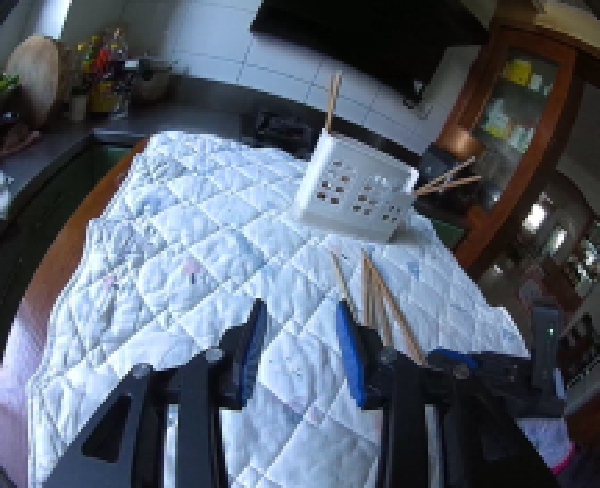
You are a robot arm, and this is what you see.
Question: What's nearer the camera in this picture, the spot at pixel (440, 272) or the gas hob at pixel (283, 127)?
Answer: The spot at pixel (440, 272).

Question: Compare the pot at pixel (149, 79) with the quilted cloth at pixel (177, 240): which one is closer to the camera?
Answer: The quilted cloth.

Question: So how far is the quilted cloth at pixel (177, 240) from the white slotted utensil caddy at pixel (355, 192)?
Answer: 0.259 m.

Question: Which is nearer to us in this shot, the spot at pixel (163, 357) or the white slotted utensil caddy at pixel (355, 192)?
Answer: The spot at pixel (163, 357).

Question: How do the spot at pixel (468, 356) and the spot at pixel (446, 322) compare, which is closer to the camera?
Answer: The spot at pixel (468, 356).

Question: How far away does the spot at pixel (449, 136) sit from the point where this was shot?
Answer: 0.966 m.

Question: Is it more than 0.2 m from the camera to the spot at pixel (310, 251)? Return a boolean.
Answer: True

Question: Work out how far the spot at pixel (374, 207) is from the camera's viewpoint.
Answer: 0.389 m.

